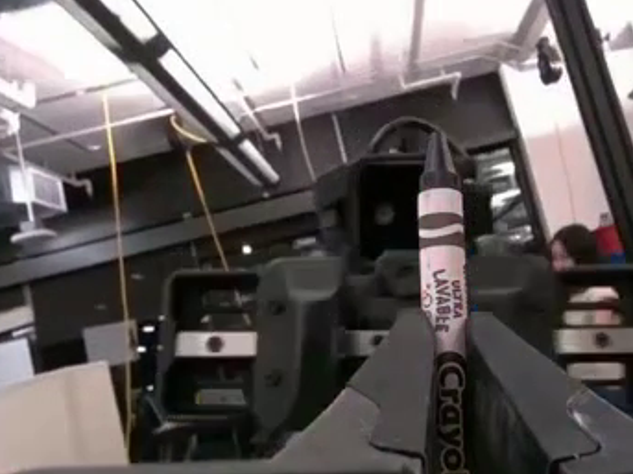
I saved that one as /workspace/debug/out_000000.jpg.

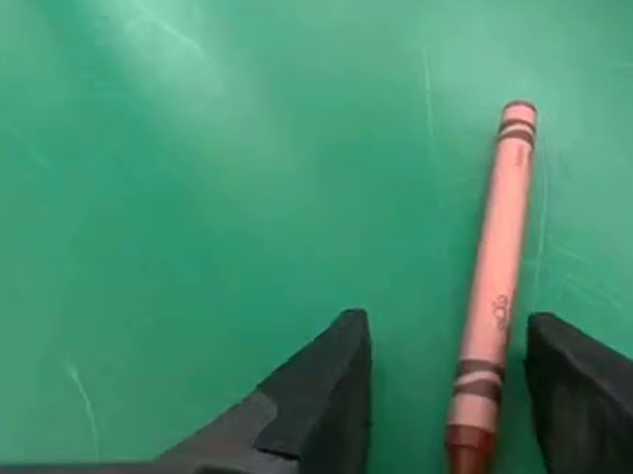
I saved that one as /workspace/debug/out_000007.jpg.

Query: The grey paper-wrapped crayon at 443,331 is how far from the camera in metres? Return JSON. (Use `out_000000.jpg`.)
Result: {"result_m": 0.10}
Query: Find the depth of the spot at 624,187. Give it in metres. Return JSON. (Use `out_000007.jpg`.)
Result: {"result_m": 0.13}
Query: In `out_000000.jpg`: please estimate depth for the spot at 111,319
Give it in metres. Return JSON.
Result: {"result_m": 3.87}
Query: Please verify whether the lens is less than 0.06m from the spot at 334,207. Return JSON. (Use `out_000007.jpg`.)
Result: {"result": false}
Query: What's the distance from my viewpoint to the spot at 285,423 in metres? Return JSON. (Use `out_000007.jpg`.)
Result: {"result_m": 0.07}
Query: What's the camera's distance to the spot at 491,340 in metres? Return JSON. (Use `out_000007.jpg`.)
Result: {"result_m": 0.10}
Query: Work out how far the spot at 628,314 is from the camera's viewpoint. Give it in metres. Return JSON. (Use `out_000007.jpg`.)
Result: {"result_m": 0.11}
